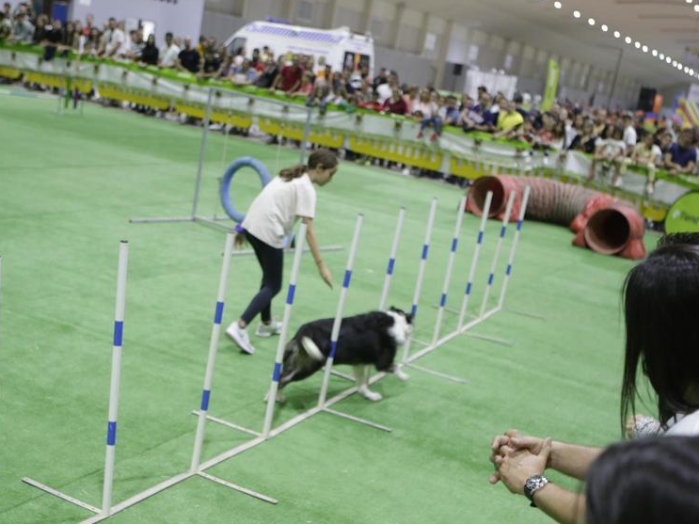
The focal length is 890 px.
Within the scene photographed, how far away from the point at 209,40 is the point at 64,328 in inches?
810

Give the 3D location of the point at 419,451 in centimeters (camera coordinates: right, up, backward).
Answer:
(45, -122, -576)

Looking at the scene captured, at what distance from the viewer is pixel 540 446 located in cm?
257

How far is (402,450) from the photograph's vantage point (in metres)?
5.73

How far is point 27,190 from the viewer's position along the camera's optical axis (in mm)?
11371

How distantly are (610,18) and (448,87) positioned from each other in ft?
38.4

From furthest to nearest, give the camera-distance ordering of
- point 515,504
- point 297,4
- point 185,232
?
1. point 297,4
2. point 185,232
3. point 515,504

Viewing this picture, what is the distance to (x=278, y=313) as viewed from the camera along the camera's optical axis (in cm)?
844

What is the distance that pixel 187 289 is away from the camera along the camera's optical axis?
836 cm

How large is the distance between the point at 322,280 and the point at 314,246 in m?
3.03

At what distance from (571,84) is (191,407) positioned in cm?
6902

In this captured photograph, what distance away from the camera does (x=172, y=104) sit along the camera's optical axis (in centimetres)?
2339

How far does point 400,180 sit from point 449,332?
37.3ft

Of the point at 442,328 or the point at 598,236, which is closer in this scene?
the point at 442,328

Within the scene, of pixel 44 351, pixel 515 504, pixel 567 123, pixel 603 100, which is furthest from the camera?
pixel 603 100

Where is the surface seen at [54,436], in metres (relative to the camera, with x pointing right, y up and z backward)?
(-1.66, -0.98, -4.94)

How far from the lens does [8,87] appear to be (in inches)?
952

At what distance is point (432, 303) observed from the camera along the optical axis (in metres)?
9.69

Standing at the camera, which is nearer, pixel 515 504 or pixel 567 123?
pixel 515 504

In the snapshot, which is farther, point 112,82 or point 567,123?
point 112,82

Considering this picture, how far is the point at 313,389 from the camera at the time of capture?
6635mm

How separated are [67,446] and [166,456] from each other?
548mm

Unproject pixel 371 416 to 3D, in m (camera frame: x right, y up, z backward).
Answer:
(0.15, -1.08, -6.22)
